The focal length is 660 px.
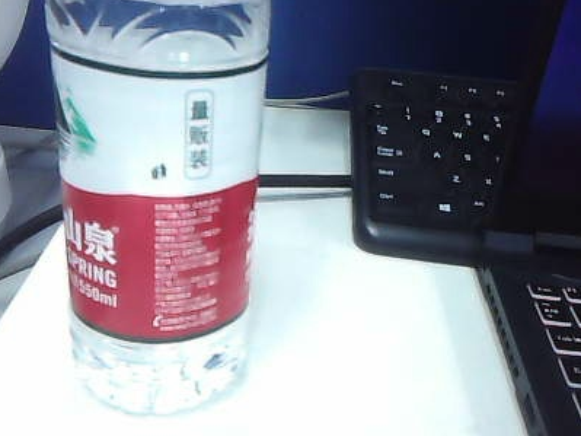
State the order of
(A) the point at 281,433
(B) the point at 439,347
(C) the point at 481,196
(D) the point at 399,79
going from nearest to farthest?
(A) the point at 281,433 < (B) the point at 439,347 < (C) the point at 481,196 < (D) the point at 399,79

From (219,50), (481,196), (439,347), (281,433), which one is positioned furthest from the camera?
(481,196)

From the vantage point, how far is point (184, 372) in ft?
0.758

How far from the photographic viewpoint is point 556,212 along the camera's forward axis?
32.1cm

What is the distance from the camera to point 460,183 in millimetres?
369

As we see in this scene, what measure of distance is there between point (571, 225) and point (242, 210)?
191mm

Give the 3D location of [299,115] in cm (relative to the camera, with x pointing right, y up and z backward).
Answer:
(0.7, 8.3, -53.8)

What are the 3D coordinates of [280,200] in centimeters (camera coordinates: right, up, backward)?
(-0.6, 1.1, -40.2)

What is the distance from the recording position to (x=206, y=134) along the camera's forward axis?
0.190m

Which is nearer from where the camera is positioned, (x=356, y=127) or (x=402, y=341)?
(x=402, y=341)

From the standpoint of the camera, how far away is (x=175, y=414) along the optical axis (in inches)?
9.75

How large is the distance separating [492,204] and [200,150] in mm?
184

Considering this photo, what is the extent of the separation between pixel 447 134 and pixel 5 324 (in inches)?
10.19

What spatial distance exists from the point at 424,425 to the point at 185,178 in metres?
0.135

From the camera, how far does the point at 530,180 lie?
314 mm

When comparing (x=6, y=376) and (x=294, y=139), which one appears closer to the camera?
(x=6, y=376)

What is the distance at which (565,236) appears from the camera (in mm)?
326

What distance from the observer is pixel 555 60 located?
0.285 metres

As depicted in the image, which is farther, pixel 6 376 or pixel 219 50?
pixel 6 376

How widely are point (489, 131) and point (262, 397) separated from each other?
0.755 feet

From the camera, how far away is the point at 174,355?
225 mm

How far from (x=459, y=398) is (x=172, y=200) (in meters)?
0.146

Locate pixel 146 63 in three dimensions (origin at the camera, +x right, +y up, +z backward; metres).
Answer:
(-0.038, 0.041, -0.177)
